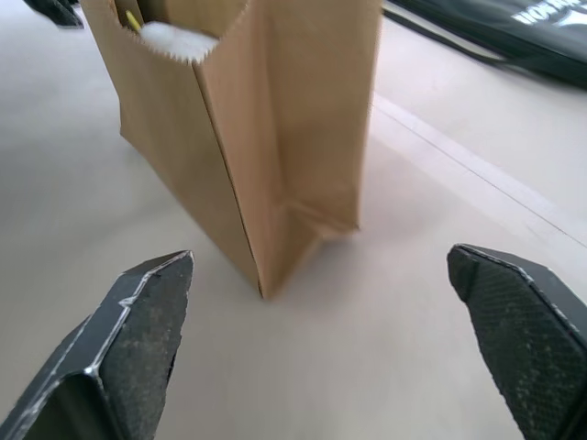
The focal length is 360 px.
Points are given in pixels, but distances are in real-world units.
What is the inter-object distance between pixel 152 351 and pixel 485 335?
2.96 inches

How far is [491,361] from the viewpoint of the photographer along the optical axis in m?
0.08

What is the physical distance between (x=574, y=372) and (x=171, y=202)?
0.25 meters

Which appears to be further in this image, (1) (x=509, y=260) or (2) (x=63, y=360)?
(1) (x=509, y=260)

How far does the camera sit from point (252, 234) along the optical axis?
17.9 centimetres

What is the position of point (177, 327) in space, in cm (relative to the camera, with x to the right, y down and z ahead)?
(-2.7, 2.6, 8.8)

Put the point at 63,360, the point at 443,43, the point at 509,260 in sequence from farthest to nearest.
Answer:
the point at 443,43 → the point at 509,260 → the point at 63,360

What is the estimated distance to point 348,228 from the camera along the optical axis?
0.23 m

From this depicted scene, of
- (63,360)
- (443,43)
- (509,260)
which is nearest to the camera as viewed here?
(63,360)

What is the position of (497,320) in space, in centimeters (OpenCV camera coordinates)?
(4.7, 2.3, 8.0)

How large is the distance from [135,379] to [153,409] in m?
0.01

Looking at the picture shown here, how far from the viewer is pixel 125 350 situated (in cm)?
6.2

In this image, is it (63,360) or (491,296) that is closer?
(63,360)

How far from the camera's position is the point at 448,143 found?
31.4 centimetres

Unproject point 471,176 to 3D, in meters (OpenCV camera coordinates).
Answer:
(0.149, -0.035, 0.289)

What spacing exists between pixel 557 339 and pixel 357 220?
0.528 ft

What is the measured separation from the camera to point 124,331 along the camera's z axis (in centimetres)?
6.2

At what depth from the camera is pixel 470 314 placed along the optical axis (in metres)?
0.09

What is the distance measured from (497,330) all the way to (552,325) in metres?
0.02

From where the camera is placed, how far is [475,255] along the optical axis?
90mm

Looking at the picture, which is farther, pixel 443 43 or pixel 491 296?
pixel 443 43

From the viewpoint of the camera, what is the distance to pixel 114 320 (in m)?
0.06

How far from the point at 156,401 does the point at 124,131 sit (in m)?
0.26
